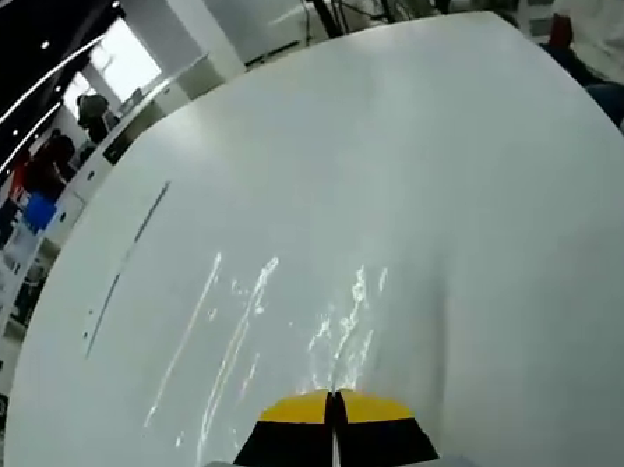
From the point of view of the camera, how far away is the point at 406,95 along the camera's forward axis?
307 mm

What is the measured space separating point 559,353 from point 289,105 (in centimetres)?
44.3

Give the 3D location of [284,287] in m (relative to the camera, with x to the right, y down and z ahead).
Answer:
(-0.021, 0.040, 0.217)

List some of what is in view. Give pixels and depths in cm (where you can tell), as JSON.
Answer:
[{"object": "table", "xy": [501, 198], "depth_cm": 17.7}, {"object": "clear bag", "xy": [341, 322]}]

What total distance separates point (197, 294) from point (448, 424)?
23.1 centimetres

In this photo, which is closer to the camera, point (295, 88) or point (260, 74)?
point (295, 88)

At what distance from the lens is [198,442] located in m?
0.165

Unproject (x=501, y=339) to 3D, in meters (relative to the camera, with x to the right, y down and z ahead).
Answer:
(0.102, 0.056, 0.127)

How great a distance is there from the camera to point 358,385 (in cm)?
15.0

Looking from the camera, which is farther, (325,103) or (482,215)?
(325,103)

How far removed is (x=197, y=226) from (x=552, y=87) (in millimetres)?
441

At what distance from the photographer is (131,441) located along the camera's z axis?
0.616 feet

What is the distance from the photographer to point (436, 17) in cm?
46.8

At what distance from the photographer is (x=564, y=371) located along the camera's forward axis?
0.098m

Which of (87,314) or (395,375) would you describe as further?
(87,314)

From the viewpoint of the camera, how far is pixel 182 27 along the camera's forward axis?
3.111 meters

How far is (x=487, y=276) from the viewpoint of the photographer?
0.152m

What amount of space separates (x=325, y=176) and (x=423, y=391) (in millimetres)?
203
